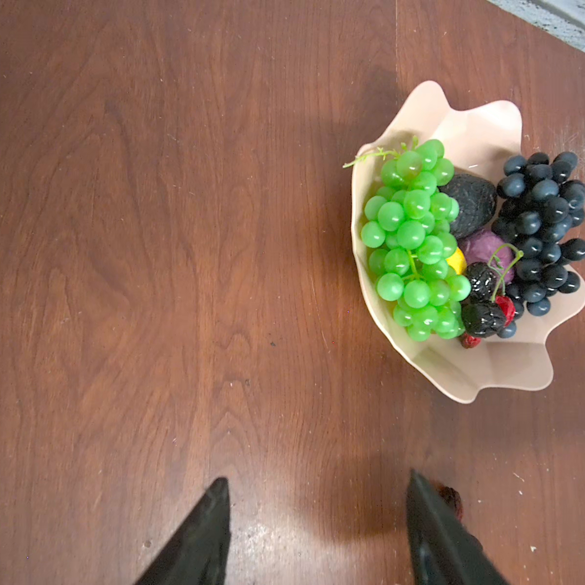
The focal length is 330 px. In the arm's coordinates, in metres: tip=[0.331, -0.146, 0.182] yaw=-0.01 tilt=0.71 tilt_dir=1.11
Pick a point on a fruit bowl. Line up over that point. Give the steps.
Fruit bowl: at (479, 135)
Going straight down, the gripper lands at: (240, 408)
Error right in the picture ≈ 0.204 m
Error up in the picture ≈ 0.225 m
Picture right, in the arm's axes = (cos(yaw), sin(yaw)) = (cos(-0.01), sin(-0.01)) = (1.000, -0.010)
Picture up, in the arm's axes = (-sin(yaw), cos(yaw)) = (0.010, 1.000)
Move = error right · picture right + error up · picture up = 0.204 · (1.000, -0.010) + 0.225 · (0.010, 1.000) = (0.206, 0.223) m
Goal = tip + move = (0.331, -0.146) + (0.206, 0.223) = (0.537, 0.077) m
Length of the move = √(0.206² + 0.223²) = 0.304 m
Lined up before the move (within 0.02 m)? 0.304 ≥ 0.02, so no
